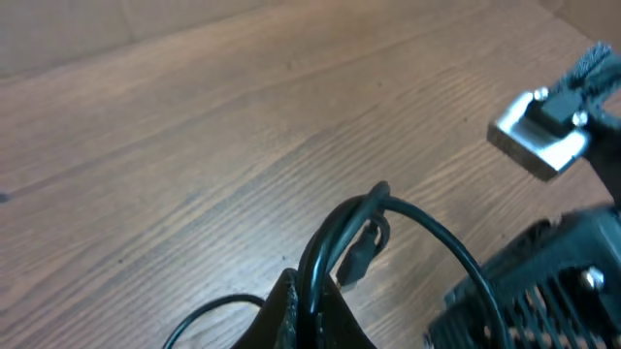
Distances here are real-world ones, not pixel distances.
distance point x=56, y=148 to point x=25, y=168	3.3 centimeters
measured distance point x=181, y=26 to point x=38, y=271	35.7 centimeters
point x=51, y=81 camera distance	38.1 centimeters
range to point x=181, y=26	45.8 centimeters
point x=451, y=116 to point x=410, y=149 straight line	9.5 centimeters
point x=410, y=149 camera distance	40.6 centimeters
